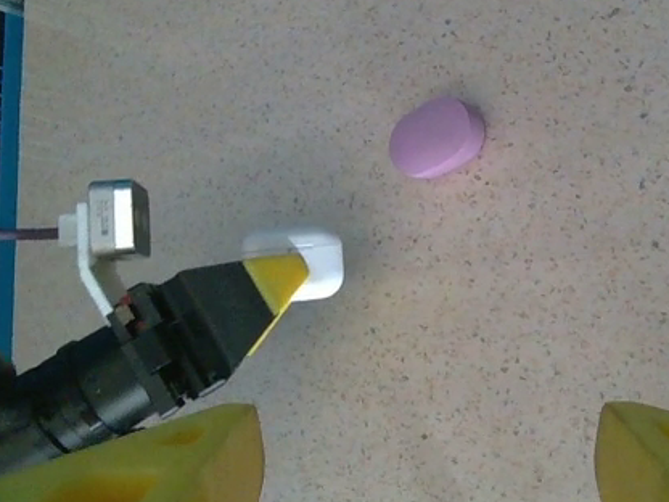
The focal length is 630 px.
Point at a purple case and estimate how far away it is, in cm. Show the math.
Position in the image: (436, 137)
Opposite edges: (395, 163), (479, 113)
Apparent size = sqrt((479 - 395)^2 + (163 - 113)^2) = 98 px
Real size ≈ 6.0 cm
Depth = focal length * real size / apparent size = 630 * 6.0 / 98 = 38.6 cm
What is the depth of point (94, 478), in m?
0.071
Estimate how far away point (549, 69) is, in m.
0.363
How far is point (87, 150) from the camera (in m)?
0.651
